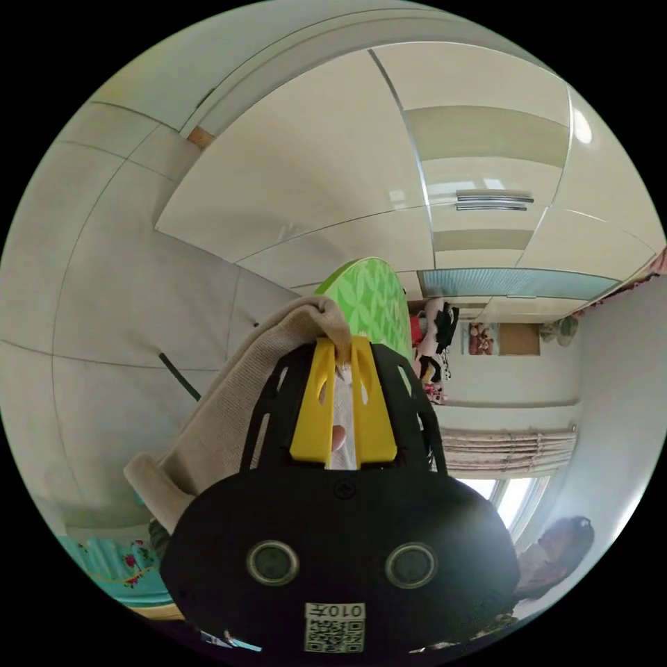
- camera-nearest of the surface at (412, 297) and the surface at (465, 335): the surface at (412, 297)
- camera range to the surface at (401, 186): 41.5 centimeters
- camera-nearest of the surface at (272, 264) and the surface at (431, 224): the surface at (431, 224)
- the surface at (210, 329) observed depth: 88.9 centimeters
- the surface at (203, 306) z-depth: 85.0 centimeters
